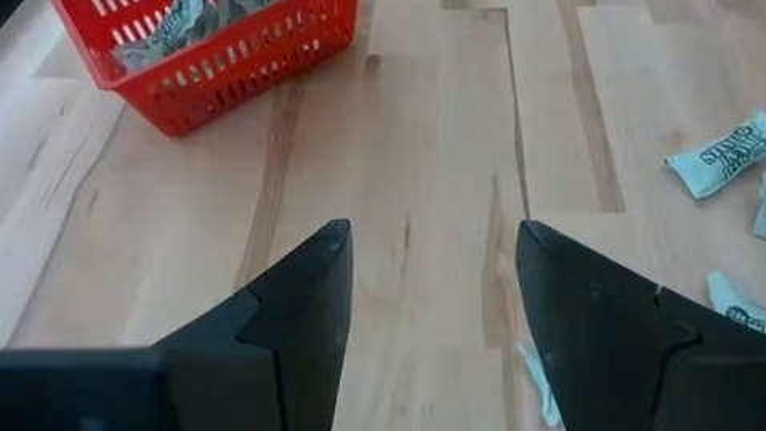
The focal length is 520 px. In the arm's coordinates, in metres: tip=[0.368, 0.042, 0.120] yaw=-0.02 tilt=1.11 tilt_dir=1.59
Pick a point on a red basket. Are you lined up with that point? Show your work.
Red basket: at (297, 32)
Spot straight below the gripper: (443, 413)
Offset right in the image: about -0.067 m
Offset up in the image: about 0.181 m
Image right, in the arm's axes = (cos(yaw), sin(yaw)) = (cos(-0.02), sin(-0.02)) = (1.000, -0.020)
Image up, in the arm's axes = (-sin(yaw), cos(yaw)) = (0.020, 1.000)
Move = offset right * image right + offset up * image up = -0.067 * (1.000, -0.020) + 0.181 * (0.020, 1.000) = (-0.063, 0.182) m
Target = tip + move = (0.368, 0.042) + (-0.063, 0.182) = (0.305, 0.224) m
Distance to move = sqrt((-0.063)^2 + 0.182^2) = 0.193 m
Lined up (within 0.02 m)? 0.193 >= 0.02, so no
